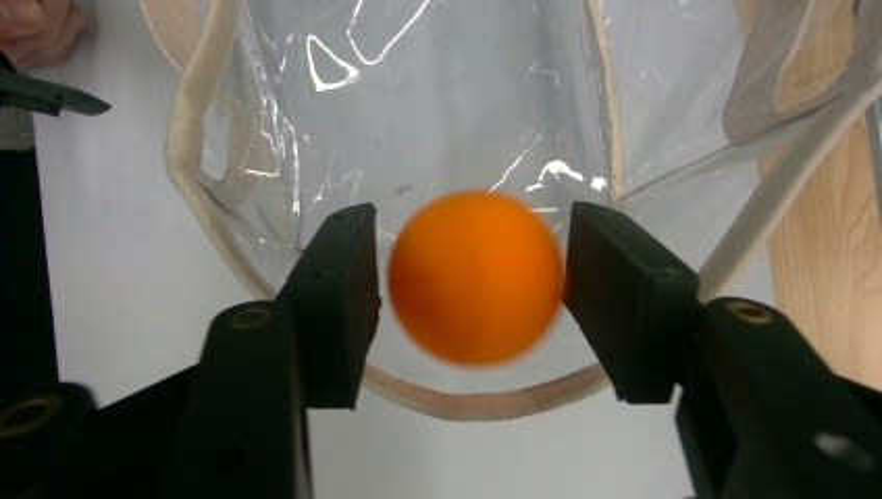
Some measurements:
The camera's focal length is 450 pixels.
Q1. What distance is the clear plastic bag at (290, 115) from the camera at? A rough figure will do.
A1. 0.31 meters

